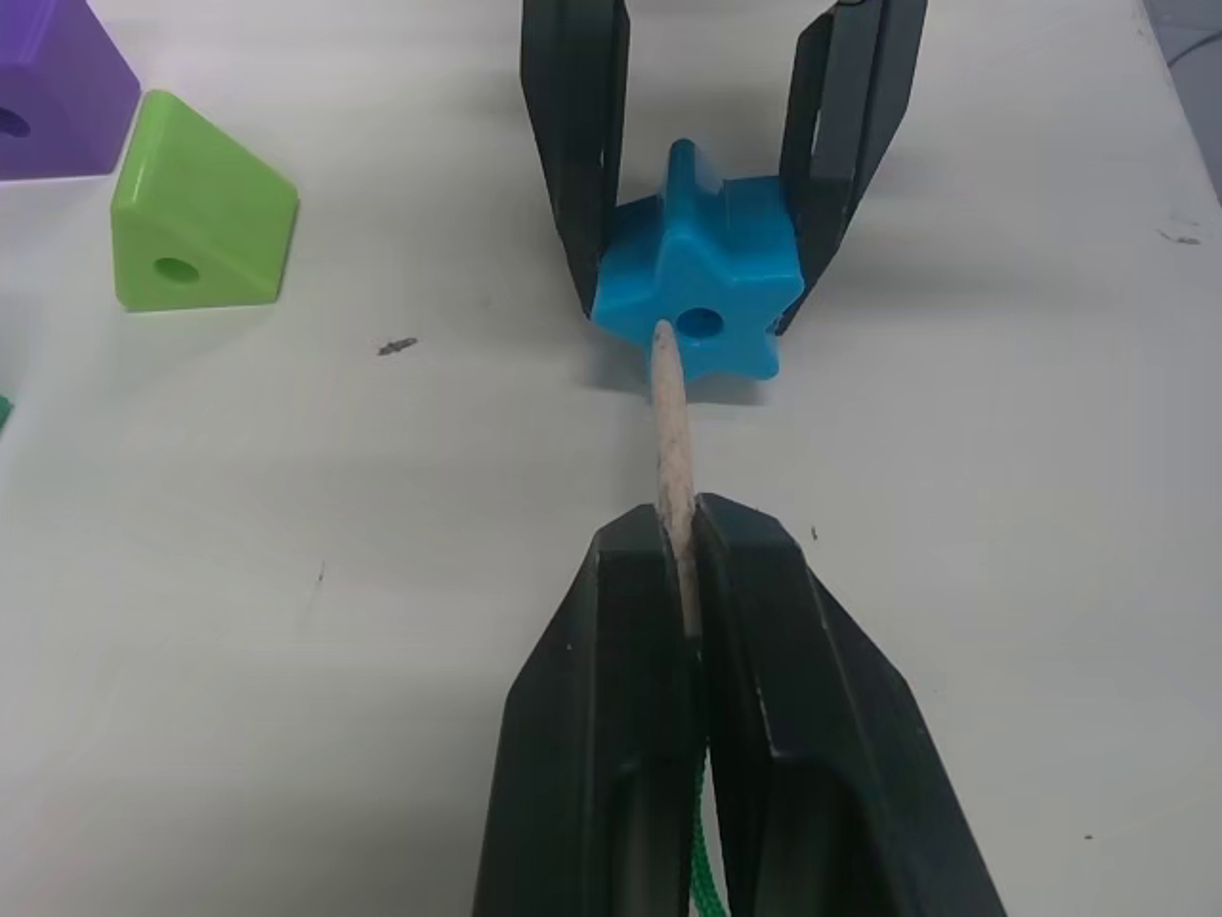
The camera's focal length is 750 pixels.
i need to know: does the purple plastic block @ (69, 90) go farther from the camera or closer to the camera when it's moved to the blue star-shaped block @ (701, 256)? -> closer
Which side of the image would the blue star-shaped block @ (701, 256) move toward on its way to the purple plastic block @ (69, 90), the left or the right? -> left
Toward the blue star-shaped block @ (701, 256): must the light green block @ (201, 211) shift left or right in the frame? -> right
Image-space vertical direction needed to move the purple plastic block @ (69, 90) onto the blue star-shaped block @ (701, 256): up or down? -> down
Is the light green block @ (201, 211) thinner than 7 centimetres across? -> yes
